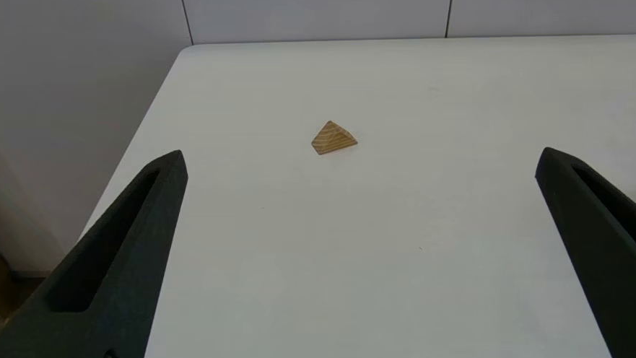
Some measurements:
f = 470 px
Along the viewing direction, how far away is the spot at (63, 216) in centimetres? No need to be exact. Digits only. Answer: 105
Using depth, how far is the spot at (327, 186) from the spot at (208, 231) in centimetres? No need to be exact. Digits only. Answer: 12
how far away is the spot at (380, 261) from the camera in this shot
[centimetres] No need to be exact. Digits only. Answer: 40
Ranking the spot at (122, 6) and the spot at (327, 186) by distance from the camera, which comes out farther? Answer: spot at (122, 6)
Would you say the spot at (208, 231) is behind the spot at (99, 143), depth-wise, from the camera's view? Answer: no
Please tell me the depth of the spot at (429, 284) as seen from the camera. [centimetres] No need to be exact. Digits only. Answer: 38
